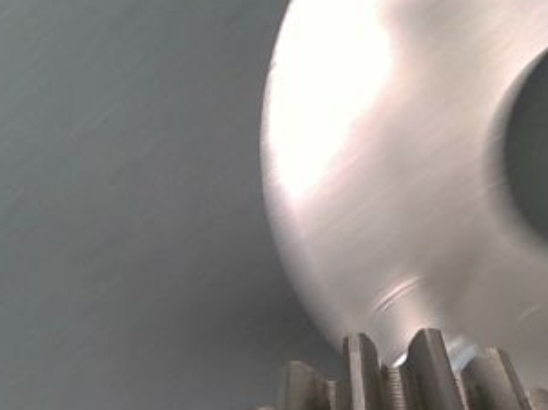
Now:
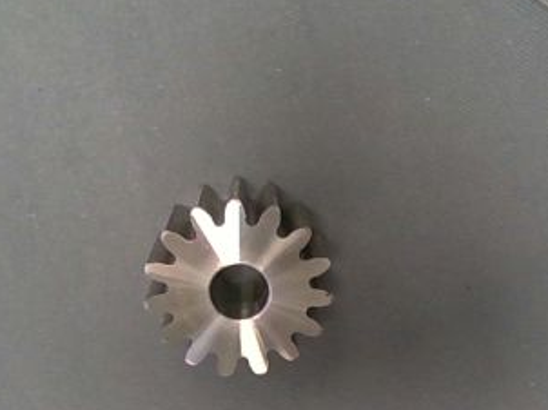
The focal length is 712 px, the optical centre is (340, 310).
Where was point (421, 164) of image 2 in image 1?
out of view
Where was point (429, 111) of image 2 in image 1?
out of view
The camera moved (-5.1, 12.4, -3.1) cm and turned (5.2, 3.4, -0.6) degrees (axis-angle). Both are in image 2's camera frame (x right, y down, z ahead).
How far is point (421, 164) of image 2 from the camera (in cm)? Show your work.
Match in image 1: out of view, so can't triangulate
Depth by eye: about 22.2 cm
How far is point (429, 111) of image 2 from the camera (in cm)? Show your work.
Match in image 1: out of view, so can't triangulate
Depth by eye: about 21.6 cm
